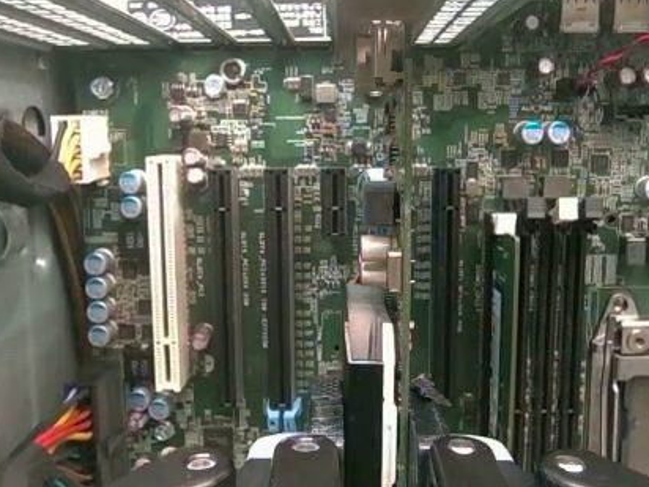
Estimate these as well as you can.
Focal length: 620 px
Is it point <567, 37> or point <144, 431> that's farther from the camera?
Point <144, 431>.

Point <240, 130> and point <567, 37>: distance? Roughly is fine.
5in.

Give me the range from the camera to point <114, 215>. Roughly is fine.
9in.

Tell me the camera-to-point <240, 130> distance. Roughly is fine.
9in.

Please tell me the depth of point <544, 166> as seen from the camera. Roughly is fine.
9in.

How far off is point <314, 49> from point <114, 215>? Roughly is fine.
4in.

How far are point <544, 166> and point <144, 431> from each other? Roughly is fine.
7in.

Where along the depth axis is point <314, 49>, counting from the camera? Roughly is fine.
9in.

